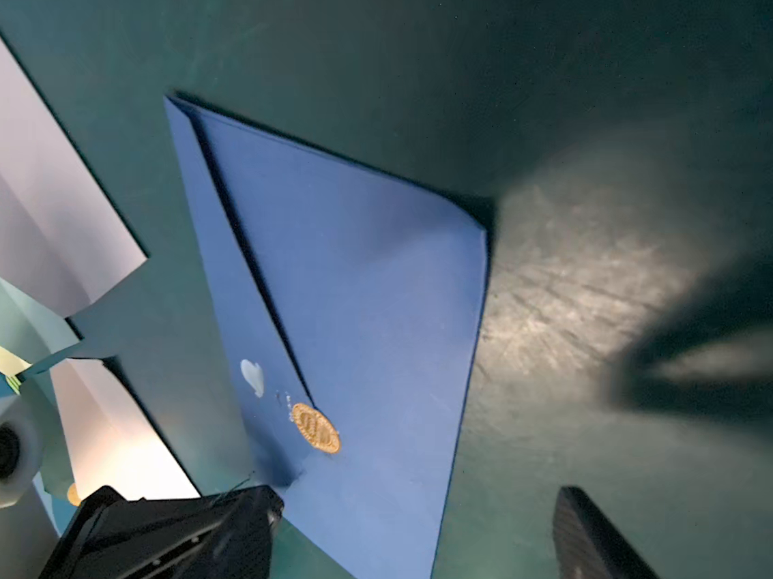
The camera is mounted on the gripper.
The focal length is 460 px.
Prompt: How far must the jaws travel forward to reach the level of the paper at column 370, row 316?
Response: 0.052 m

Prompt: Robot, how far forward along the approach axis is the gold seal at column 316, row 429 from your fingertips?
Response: 0.077 m

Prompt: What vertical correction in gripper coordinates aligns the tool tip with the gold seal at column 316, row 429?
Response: 0.053 m down

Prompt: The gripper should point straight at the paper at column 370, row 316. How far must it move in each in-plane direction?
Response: 0.011 m to the left / 0.014 m up

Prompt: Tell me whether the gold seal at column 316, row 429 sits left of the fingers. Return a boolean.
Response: true

